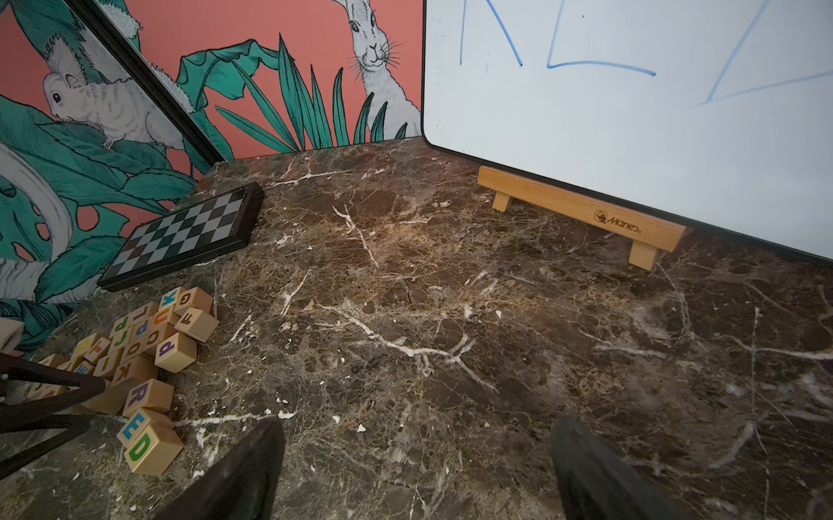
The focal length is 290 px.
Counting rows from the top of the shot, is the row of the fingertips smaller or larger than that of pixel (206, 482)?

smaller

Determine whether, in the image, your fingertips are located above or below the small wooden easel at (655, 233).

below

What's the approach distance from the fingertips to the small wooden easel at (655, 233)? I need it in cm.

16.2 cm

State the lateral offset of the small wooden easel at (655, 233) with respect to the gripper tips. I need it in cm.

19.5 cm to the right

